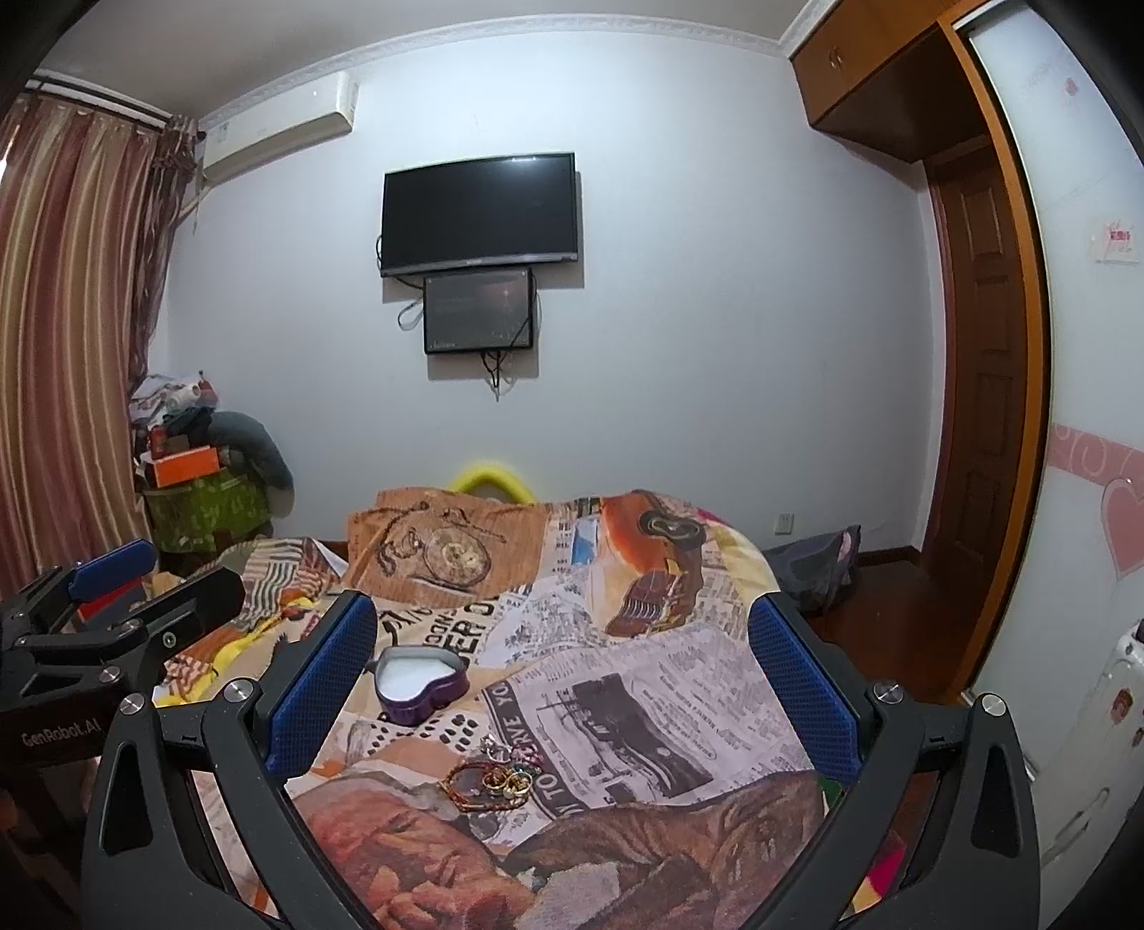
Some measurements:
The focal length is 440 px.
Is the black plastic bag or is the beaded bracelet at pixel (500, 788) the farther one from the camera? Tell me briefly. The black plastic bag.
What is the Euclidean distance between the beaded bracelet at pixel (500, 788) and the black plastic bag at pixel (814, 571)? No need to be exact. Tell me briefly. Best guess: 1.51 m.
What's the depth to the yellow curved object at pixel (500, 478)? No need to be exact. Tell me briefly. Approximately 1.65 m.
